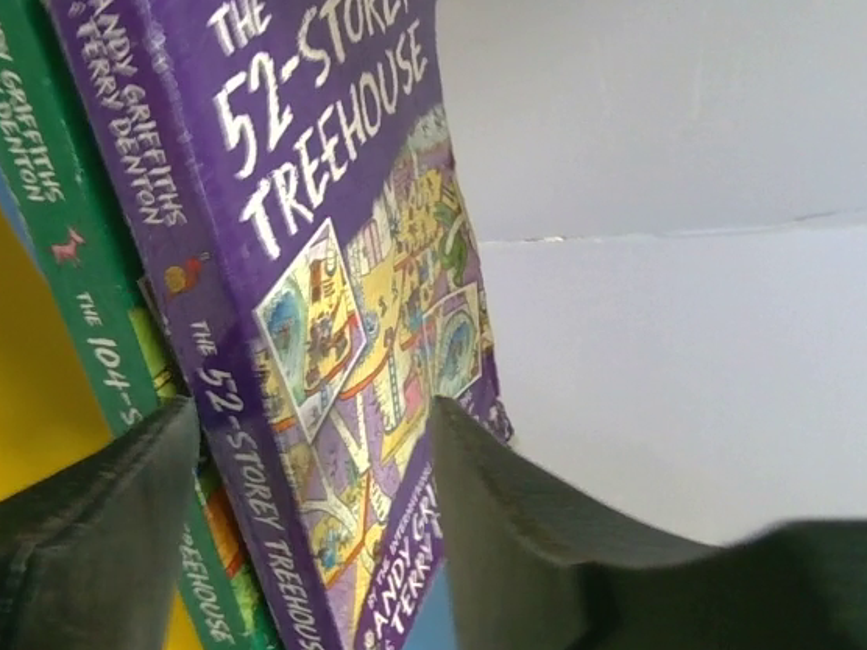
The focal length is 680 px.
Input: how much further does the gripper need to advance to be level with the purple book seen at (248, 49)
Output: 1.7 inches
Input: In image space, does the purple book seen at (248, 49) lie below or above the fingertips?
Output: above
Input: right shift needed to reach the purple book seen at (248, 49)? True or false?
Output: false
